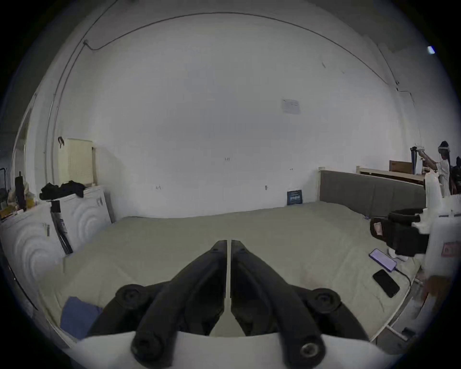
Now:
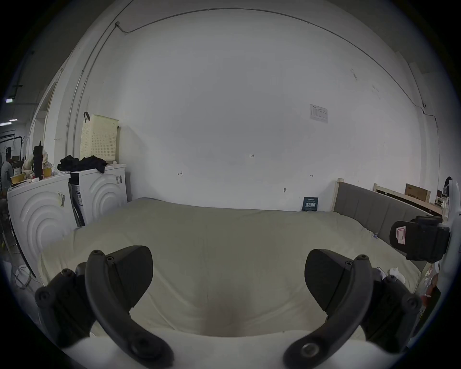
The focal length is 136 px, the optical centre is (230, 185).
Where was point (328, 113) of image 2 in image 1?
[299, 104]
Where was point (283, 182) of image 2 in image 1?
[263, 180]
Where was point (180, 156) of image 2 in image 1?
[156, 169]
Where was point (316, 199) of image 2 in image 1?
[300, 191]
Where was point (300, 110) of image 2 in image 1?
[270, 106]
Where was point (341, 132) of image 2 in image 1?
[315, 121]
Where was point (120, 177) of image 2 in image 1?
[101, 199]
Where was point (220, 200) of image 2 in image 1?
[203, 209]
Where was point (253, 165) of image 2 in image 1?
[230, 168]
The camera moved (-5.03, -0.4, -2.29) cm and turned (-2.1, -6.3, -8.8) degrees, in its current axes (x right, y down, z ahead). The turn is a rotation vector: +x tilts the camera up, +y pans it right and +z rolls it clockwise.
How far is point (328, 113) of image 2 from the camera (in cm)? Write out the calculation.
Match in image 1: (299, 104)
Lens distortion: too large to triangulate
Estimated depth ≈ 103.3 cm
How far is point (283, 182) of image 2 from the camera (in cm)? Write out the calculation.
Match in image 1: (263, 180)
Lens distortion: small
Without the rotation = (263, 180) rotated by (2.1, 6.3, 8.8) degrees = (280, 181)
Parallax in x = 280 - 283 = -3 px, too small to triangulate
Estimated depth ≈ 118.7 cm
